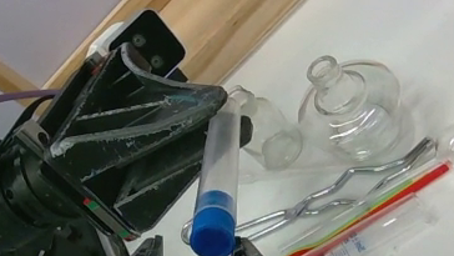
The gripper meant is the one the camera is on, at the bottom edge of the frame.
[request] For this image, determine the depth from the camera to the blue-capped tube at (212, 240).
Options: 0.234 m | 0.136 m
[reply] 0.136 m
